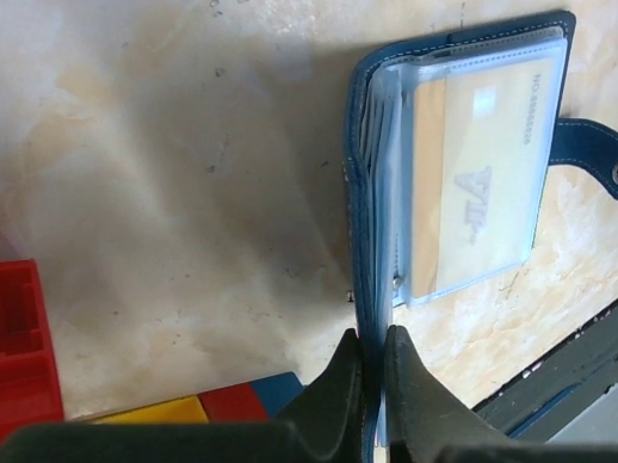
> How should I move, left or right, to get my gripper in line with the gold card at <483, 111>?
right
> Let me know the depth of the gold card at <483, 111>. Give it in millimetres.
It's roughly 168 millimeters from the lens.
